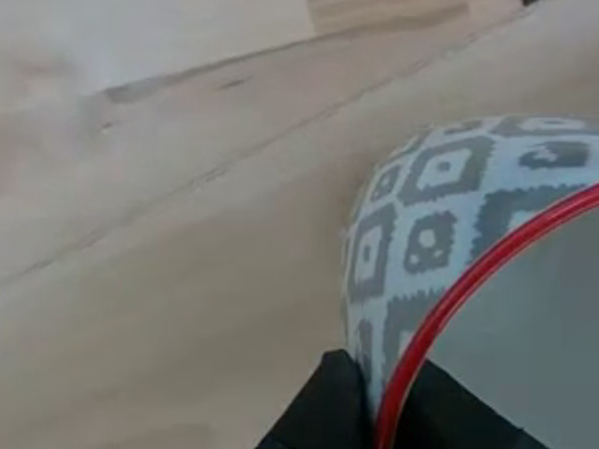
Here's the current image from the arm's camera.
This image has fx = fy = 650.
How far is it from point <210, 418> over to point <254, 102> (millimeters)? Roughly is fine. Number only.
189
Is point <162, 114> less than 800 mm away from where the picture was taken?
yes
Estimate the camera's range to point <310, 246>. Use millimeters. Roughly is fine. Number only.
203
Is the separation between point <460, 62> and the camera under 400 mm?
yes
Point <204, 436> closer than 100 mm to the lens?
no
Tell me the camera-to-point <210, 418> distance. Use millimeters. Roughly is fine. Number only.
200
